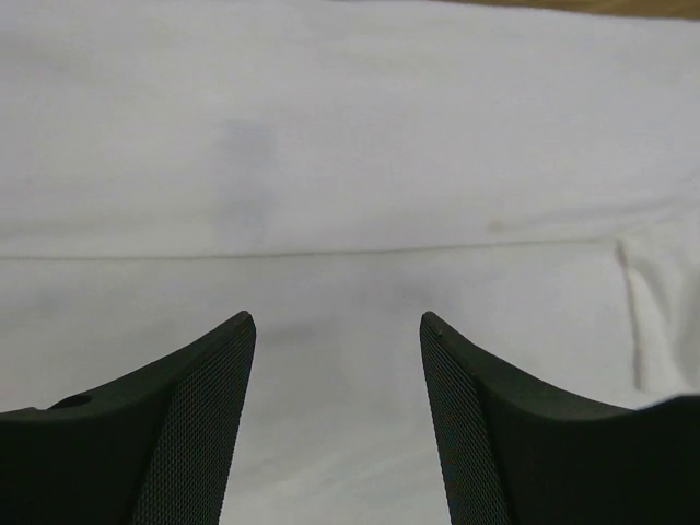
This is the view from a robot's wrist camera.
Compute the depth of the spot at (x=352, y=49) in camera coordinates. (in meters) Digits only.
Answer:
0.217
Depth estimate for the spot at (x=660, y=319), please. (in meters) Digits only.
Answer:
0.249
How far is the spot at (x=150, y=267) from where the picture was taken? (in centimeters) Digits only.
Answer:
21.4
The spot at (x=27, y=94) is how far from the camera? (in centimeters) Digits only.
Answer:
20.0
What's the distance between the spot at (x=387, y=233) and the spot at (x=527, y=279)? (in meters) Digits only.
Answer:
0.083
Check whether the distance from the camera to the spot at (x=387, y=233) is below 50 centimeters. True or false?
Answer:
true
